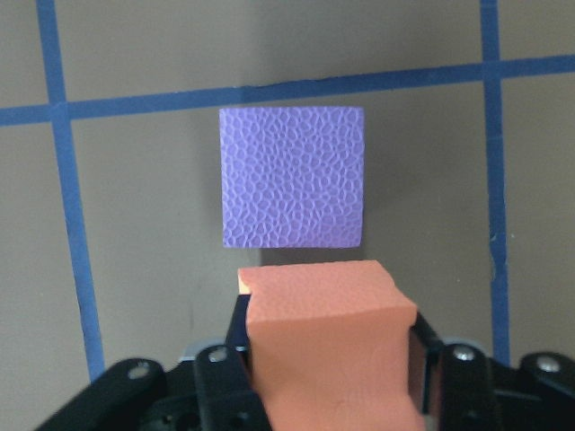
If the orange block seen at [328, 323] marks the destination, how far should the purple block seen at [292, 161] travel left/right, up/down and forward/back as the camera sees it? 11 millimetres to the right, 51 millimetres down and 37 millimetres back
Does the purple block seen at [292, 161] come in wider than 90 millimetres? Return a boolean. false
